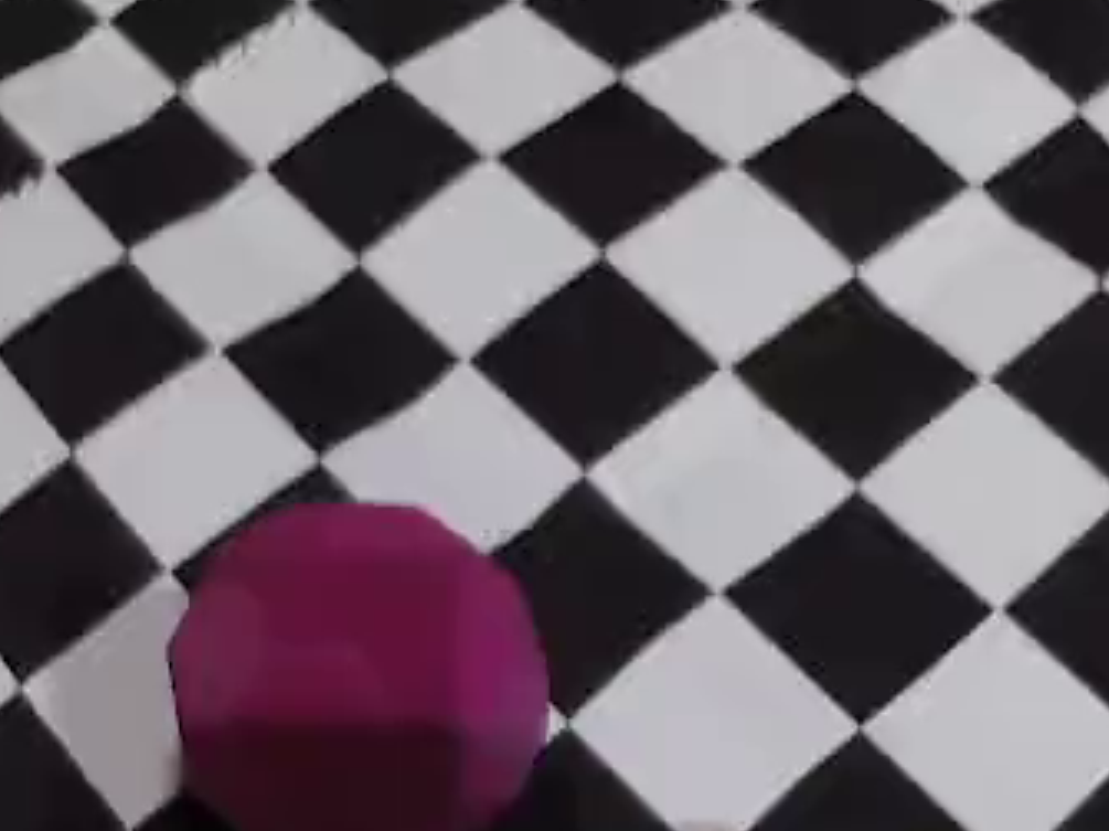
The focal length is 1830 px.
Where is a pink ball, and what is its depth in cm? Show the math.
Location: (359, 683)
Edges: (177, 711), (545, 664)
Apparent span = √((545 − 177)² + (711 − 664)²) = 371 px
Actual span ≈ 3.2 cm
Distance = focal length × actual span ÷ apparent span = 1830 × 3.2 ÷ 371 = 15.8 cm
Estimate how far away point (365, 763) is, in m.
0.145
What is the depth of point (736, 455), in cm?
19.1
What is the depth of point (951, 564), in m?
0.185
